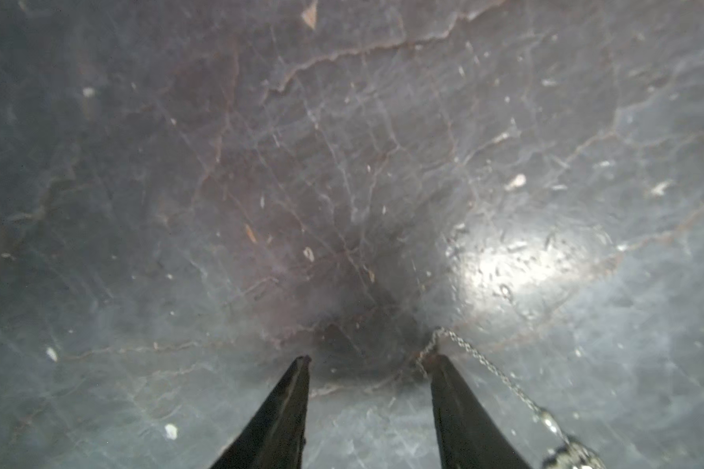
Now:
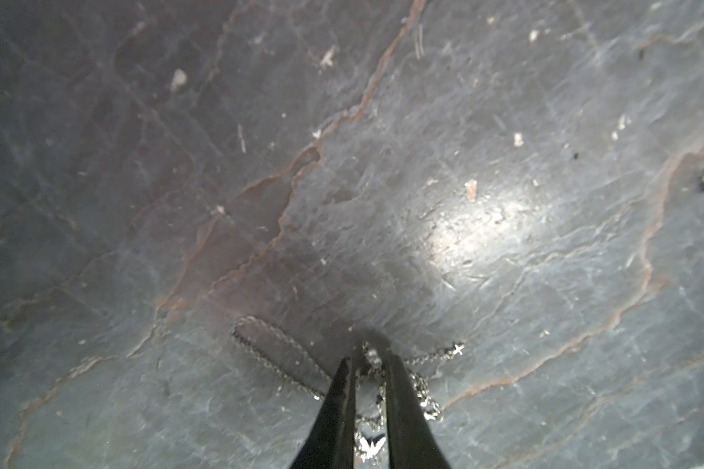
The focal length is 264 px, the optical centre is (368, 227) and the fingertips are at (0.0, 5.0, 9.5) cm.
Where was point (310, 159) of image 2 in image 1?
[605, 266]
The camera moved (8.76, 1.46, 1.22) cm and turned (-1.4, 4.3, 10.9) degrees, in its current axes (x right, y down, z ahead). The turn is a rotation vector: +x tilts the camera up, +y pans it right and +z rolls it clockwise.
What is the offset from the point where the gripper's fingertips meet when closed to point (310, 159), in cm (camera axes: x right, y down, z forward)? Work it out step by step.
Same point in image 1: (605, 266)
Lens distortion: small
Without the rotation = (605, 266) rotated by (1.4, -4.3, -10.9) degrees = (573, 216)
Disparity in x = 573 − 310 = 263 px
Pixels from centre = 573 − 368 = 205 px
Depth = (focal length × move right − pixels from centre × move ahead) / disparity = (264 × 8.76 − 205 × 1.22) / 263 = (2312.64 − 250.1) / 263 = 2062.54 / 263 = 7.8 cm
Right of the camera = (x − centre x) × depth / focal length = (310 − 368) × 7.8 / 264 = -1.7 cm
Down from the camera = (y − centre y) × depth / focal length = (159 − 227) × 7.8 / 264 = -2.0 cm
Offset = (right, down, depth) − fingertips = (-1.7, -2.0, 7.8) − (0.0, 5.0, 9.5) = (-1.7, -7.0, -1.7) cm
Between the fingers? no
